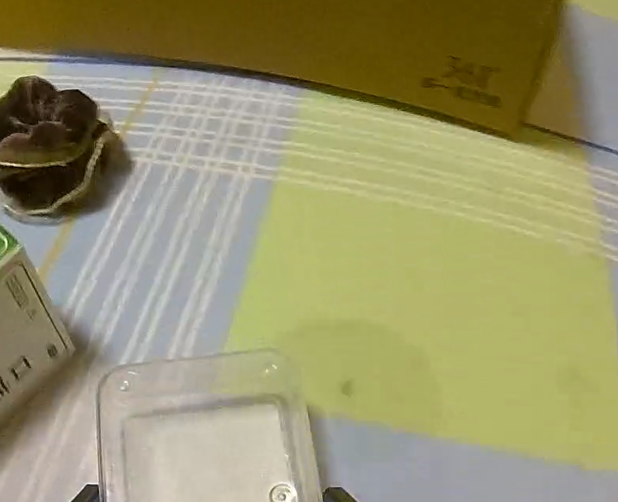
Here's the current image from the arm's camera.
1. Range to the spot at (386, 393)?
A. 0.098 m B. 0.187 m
B. 0.187 m
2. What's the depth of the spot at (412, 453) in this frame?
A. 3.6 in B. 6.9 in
B. 6.9 in
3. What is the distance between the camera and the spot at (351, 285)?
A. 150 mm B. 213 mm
B. 213 mm
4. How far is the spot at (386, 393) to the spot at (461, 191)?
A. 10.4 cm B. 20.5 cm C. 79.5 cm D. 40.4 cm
A. 10.4 cm
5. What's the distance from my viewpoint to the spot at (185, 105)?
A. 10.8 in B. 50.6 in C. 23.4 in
A. 10.8 in
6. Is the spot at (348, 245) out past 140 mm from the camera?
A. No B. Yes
B. Yes
